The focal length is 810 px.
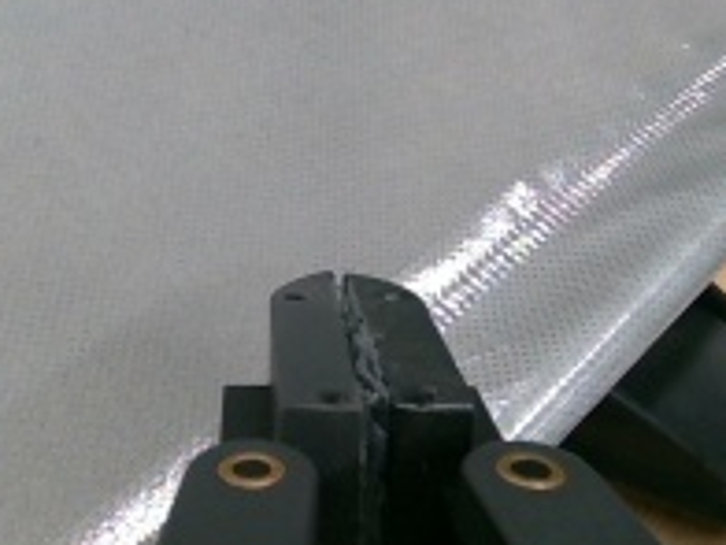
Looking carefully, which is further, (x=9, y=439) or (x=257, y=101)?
(x=257, y=101)

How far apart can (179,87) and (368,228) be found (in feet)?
0.21

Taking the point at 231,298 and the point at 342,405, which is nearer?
the point at 342,405

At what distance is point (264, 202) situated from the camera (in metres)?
0.19

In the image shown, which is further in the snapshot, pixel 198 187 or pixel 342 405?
pixel 198 187

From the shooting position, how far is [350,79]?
0.720 ft

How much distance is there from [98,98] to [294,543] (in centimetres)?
16.2

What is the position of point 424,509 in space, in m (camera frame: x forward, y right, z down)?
(0.088, 0.006, 0.026)

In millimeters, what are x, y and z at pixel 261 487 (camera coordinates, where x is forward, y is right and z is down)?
(73, -10, 20)

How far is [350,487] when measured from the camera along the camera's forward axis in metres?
0.09

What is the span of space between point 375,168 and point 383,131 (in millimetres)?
13

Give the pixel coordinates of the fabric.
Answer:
(661, 205)

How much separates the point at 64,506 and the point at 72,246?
6.2 centimetres

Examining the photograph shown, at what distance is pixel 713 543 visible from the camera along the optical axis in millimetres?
337

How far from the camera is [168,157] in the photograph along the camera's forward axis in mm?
194

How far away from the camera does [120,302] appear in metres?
0.17

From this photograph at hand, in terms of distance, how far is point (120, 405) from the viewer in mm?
157

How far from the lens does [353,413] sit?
0.08 meters
